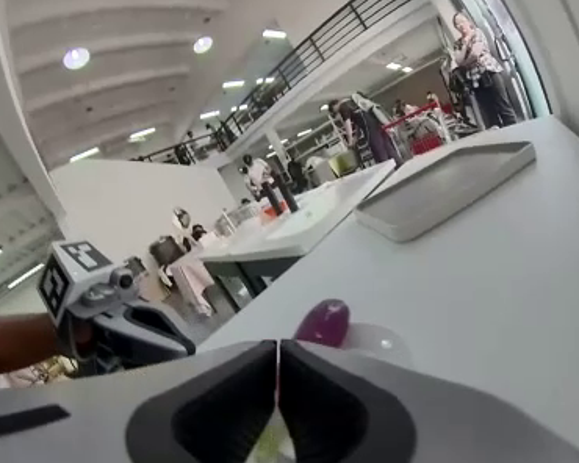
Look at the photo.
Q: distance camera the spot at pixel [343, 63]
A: About 4.4 m.
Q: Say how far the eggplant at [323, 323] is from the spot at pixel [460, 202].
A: About 0.3 m.
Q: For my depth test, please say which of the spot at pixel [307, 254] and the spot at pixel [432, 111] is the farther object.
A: The spot at pixel [432, 111].
